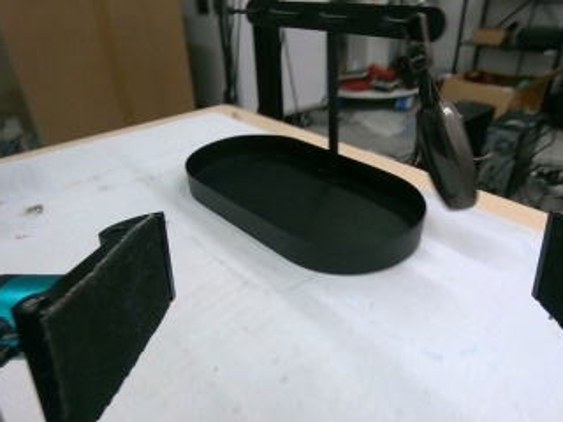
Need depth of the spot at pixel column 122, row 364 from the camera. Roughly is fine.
7 centimetres
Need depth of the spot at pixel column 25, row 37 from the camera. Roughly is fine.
161 centimetres
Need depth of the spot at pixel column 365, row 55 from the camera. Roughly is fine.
304 centimetres
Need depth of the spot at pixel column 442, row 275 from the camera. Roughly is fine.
31 centimetres
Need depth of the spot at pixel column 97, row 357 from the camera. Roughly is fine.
7 centimetres
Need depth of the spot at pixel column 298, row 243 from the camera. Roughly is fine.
32 centimetres
